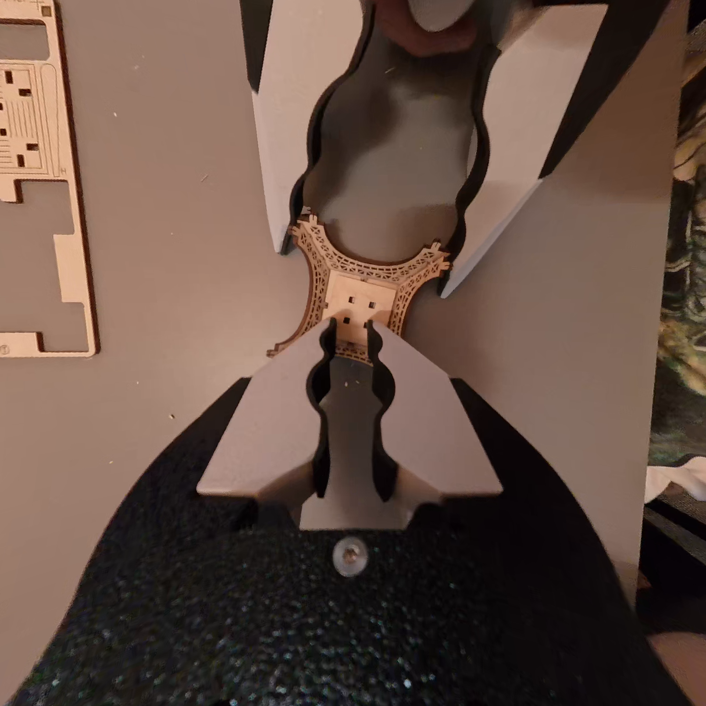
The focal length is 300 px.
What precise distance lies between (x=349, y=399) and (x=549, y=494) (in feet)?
0.372

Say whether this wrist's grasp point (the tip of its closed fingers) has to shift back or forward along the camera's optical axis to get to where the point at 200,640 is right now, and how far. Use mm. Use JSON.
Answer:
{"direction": "back", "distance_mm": 111}

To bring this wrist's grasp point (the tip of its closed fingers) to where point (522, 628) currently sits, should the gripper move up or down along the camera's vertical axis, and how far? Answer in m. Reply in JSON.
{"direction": "down", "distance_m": 0.054}

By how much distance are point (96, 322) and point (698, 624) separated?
462 millimetres

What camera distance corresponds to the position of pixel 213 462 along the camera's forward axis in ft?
0.228

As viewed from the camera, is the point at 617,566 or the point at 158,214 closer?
the point at 158,214

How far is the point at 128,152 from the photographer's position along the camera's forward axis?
0.480ft

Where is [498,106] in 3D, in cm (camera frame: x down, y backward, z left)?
(-7.6, -9.2, -4.5)

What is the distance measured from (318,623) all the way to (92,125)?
0.218 metres

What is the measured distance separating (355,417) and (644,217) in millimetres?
192

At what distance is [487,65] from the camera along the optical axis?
0.086 meters

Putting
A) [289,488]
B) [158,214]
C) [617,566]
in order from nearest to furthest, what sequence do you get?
[289,488]
[158,214]
[617,566]

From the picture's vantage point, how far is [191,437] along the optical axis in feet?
0.249

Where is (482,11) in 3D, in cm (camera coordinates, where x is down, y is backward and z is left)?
(-16.7, -14.5, -6.3)

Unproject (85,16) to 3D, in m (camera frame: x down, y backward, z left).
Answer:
(-0.157, -0.138, 0.124)

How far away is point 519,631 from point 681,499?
1.359 meters

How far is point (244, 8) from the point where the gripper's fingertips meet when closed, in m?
0.112

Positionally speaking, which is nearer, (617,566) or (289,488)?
(289,488)

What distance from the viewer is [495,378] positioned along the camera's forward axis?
17.0 centimetres

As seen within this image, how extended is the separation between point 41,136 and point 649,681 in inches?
10.29

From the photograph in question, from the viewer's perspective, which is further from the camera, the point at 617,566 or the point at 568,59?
the point at 617,566

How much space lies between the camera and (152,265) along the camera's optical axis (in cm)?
15.4

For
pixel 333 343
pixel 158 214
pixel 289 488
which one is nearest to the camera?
pixel 289 488

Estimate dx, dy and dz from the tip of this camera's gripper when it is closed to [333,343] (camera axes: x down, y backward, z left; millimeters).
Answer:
(10, 23, 9)

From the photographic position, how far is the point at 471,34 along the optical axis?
12.0cm

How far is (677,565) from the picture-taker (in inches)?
11.49

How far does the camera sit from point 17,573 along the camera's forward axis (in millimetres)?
172
